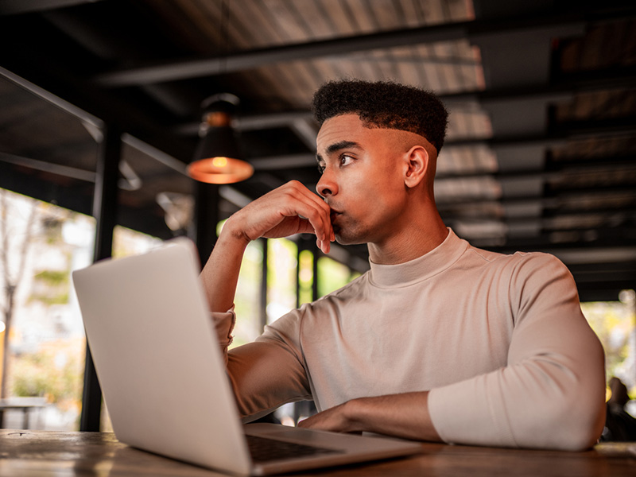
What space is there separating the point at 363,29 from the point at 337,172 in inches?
106

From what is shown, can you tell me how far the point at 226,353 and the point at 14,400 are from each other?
280 cm

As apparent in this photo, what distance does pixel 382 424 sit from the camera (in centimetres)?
99

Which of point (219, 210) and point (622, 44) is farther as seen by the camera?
point (219, 210)

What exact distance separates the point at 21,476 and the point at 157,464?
0.18 meters

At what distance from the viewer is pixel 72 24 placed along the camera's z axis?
335 cm

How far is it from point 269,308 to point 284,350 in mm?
6214

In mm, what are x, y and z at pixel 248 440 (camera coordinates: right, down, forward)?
(-122, 353, 945)

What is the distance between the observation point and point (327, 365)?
1.41 meters

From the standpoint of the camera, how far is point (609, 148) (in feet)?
20.4

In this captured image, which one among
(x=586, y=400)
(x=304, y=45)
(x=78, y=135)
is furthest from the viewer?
(x=78, y=135)

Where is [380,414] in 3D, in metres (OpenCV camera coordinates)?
(0.11, 0.32, 0.99)

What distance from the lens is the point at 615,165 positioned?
554cm

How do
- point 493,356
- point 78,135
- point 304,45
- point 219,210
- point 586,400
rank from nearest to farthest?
point 586,400 → point 493,356 → point 304,45 → point 78,135 → point 219,210

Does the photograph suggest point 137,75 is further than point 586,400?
Yes

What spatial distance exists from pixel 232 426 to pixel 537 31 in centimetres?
301

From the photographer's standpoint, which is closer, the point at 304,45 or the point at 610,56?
the point at 304,45

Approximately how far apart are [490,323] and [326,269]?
871 cm

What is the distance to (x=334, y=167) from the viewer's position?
148cm

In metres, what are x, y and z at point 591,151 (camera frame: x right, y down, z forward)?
(3.19, -1.02, 6.31)

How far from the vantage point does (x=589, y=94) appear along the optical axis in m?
4.76

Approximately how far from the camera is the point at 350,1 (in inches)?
137

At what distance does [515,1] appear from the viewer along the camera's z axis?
2875 millimetres
